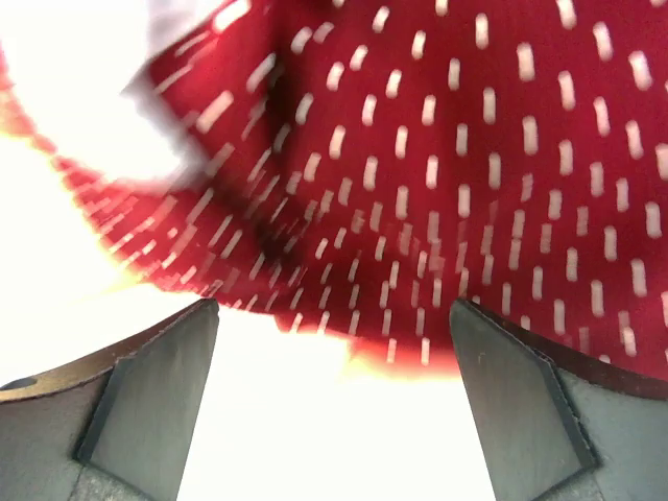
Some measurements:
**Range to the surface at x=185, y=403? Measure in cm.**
12 cm

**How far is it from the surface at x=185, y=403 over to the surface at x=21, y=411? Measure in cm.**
6 cm

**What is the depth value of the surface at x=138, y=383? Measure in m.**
0.09 m

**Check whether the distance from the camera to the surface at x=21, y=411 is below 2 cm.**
no

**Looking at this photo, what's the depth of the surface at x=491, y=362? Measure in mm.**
112 mm

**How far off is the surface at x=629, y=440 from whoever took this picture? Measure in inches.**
2 in

